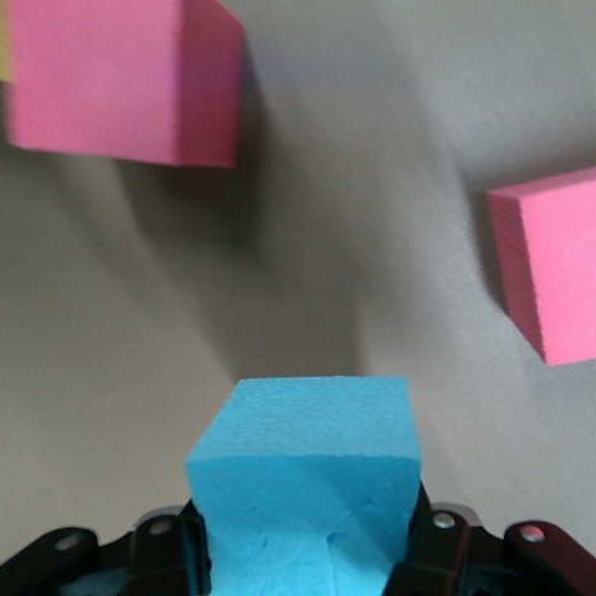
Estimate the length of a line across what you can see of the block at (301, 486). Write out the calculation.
Actual size ≈ 5.4 cm
Edge pixels: (190, 486), (417, 486)
Size in pixels = 417 − 190 = 227 px
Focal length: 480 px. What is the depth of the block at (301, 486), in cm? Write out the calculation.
Distance = focal length × actual size / size in pixels = 480 × 5.4 / 227 = 11.4 cm
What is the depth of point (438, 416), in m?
0.235
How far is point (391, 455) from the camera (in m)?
0.110
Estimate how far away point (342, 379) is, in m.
0.160
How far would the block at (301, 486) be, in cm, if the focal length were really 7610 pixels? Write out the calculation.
Distance = focal length × actual size / size in pixels = 7610 × 5.4 / 227 = 181.0 cm
